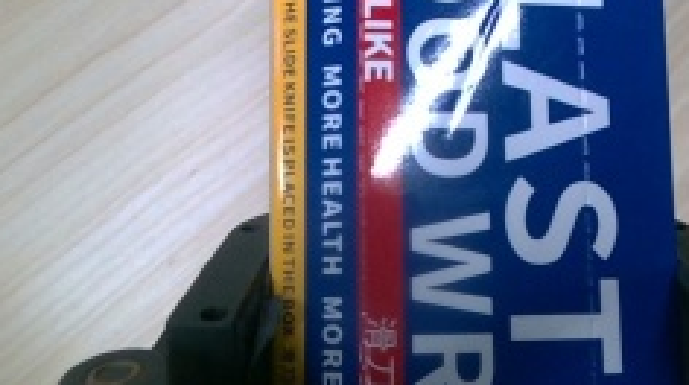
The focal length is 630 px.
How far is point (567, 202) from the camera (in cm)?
8.2
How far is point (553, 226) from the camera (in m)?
0.082
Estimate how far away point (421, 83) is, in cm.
8.4
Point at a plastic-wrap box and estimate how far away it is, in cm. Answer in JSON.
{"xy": [471, 246], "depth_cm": 8.1}
